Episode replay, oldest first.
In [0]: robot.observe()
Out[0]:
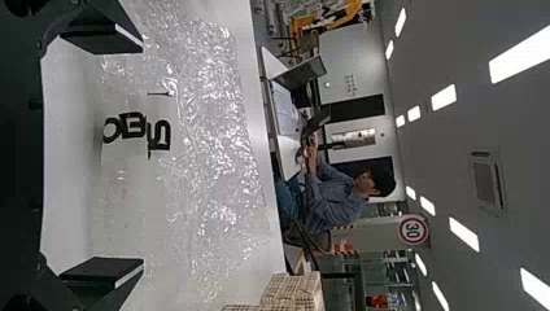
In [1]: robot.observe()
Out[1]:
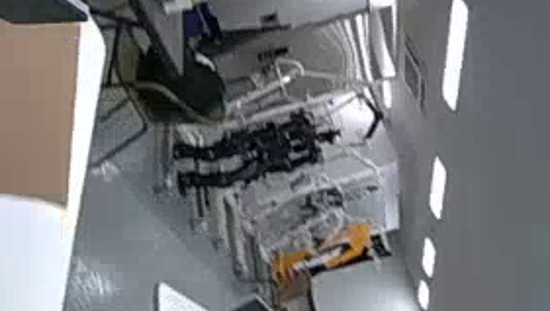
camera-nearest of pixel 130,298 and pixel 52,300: pixel 52,300
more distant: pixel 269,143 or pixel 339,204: pixel 339,204
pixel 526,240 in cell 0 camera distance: 3.1 m
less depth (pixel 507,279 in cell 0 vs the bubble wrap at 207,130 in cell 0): the bubble wrap at 207,130 in cell 0
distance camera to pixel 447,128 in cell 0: 5.0 m
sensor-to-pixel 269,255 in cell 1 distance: 6.2 m
